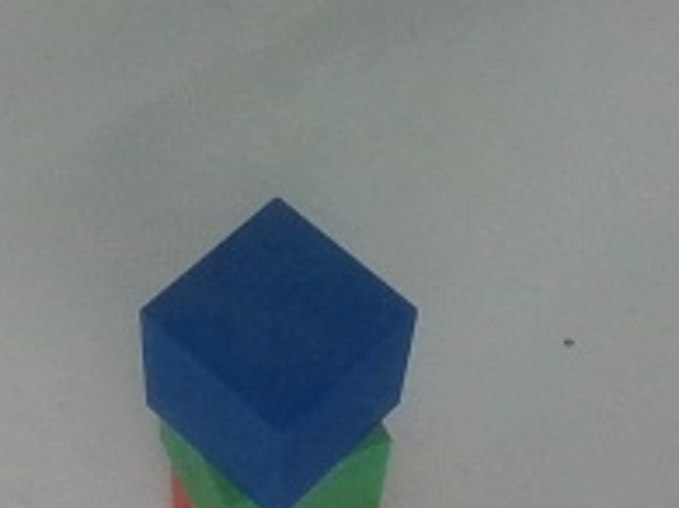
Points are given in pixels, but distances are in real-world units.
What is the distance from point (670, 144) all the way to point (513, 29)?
0.081 m

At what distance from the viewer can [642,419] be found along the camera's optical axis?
1.787 feet

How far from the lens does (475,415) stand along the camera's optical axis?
544 mm

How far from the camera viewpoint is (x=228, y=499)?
41.7cm

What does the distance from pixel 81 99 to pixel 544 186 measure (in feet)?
0.603

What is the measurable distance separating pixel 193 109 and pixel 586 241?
0.161 m

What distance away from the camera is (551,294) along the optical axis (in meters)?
0.571

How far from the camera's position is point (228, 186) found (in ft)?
1.952

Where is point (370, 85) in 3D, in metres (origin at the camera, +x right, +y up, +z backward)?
(0.012, 0.067, -0.621)

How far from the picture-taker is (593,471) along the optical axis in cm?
53.4

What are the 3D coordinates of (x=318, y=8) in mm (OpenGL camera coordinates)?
(-9, 101, -642)

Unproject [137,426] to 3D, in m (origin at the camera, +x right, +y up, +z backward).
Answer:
(-0.069, -0.059, -0.541)

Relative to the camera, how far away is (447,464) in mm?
535

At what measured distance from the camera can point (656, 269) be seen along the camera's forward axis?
0.577 m

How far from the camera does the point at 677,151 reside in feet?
1.989

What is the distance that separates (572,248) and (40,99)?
21.5 cm
